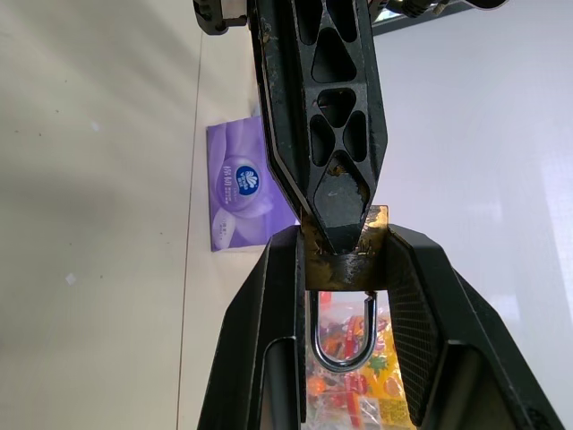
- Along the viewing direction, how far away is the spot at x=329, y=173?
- about 9.1 cm
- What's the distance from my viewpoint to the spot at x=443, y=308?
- about 6.3 cm
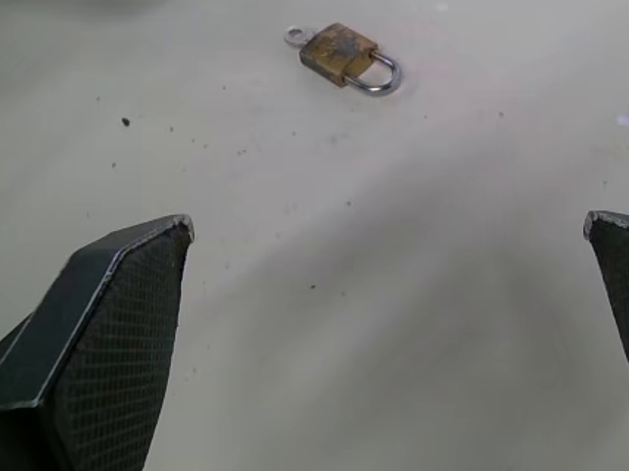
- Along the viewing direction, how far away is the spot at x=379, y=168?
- about 19.8 cm
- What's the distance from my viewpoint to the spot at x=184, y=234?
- about 10.1 cm
